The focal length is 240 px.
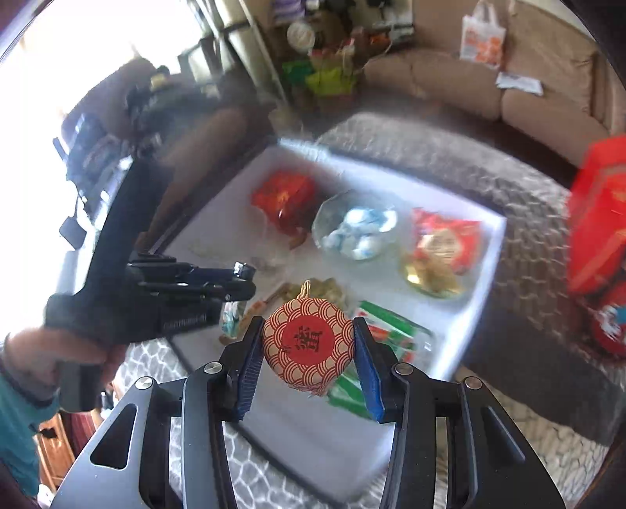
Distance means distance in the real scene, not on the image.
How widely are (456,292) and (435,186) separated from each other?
0.105 metres

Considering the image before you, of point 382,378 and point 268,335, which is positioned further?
point 268,335

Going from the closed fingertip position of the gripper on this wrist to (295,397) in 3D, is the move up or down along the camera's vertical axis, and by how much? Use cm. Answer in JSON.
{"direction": "down", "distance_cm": 11.9}

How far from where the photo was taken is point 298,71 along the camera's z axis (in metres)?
1.235

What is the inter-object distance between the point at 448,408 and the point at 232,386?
73 mm

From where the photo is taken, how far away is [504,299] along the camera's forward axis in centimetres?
23.2

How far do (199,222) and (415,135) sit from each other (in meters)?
0.454

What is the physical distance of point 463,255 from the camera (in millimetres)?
205

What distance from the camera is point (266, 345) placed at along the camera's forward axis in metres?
0.104

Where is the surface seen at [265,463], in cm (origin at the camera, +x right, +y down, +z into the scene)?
(-5.2, 24.6, 21.0)

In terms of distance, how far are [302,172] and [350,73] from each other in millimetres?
1061

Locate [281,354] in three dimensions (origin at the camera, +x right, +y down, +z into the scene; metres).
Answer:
(-0.012, 0.042, 0.101)

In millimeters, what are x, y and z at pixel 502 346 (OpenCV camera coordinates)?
(233, 104, 205)

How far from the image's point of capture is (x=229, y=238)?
13.44 inches

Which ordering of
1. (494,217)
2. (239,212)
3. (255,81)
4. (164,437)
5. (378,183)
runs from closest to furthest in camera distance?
(164,437)
(494,217)
(378,183)
(239,212)
(255,81)

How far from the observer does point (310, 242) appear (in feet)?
1.114

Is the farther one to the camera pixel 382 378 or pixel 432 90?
pixel 432 90

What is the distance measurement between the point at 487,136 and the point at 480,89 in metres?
0.204

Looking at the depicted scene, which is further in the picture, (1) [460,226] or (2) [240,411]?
(1) [460,226]

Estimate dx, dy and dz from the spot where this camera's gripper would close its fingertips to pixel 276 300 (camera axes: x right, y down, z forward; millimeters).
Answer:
(-43, 16, 180)

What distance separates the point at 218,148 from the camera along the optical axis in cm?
79.8

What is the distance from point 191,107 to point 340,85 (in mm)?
794

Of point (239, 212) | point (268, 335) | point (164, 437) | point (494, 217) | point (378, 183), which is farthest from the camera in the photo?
point (239, 212)

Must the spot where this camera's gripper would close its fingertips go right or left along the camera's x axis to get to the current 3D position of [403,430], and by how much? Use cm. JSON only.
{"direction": "right", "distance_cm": 2.4}

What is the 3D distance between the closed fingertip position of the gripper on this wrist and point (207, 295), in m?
0.092

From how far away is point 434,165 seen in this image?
14.83 inches

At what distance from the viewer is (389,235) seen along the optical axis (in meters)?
0.242
